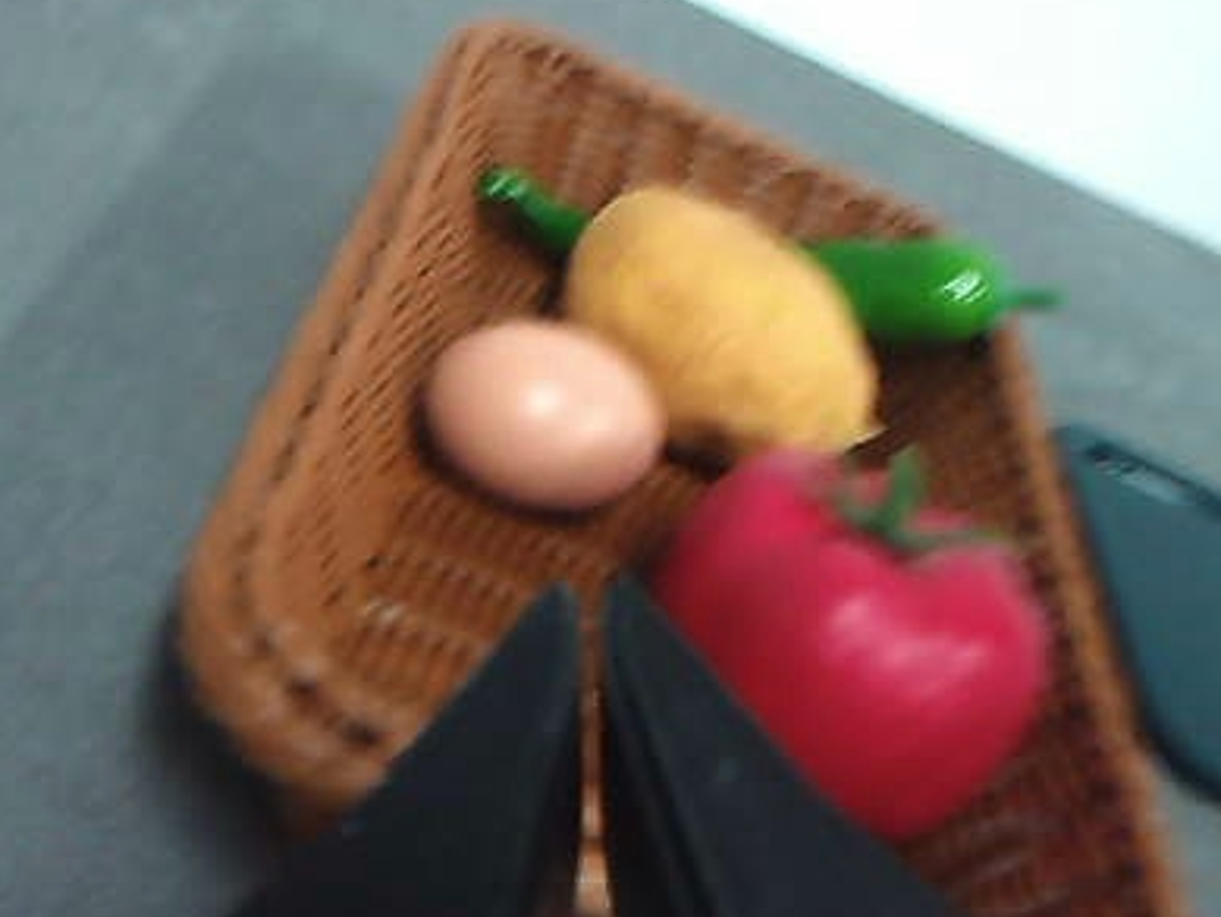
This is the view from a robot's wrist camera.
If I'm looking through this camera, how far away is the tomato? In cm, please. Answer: 27.0
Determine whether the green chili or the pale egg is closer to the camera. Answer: pale egg
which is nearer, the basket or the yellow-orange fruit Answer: basket
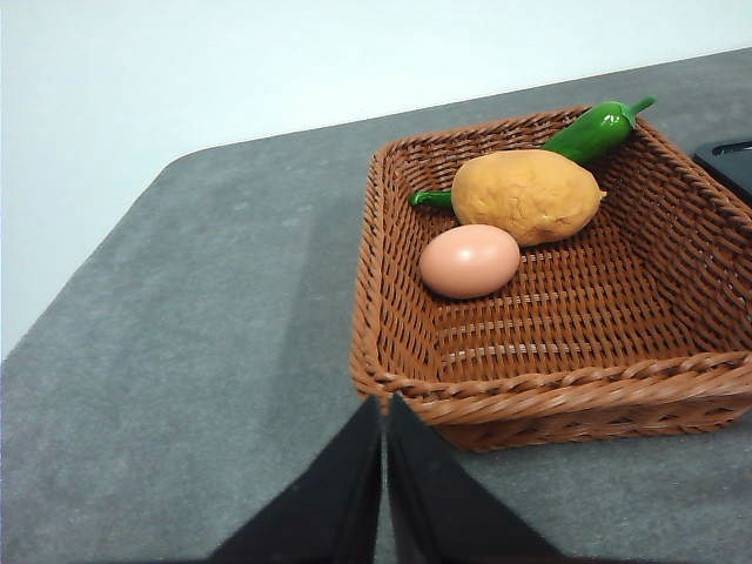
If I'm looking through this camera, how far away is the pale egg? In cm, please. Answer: 29.8
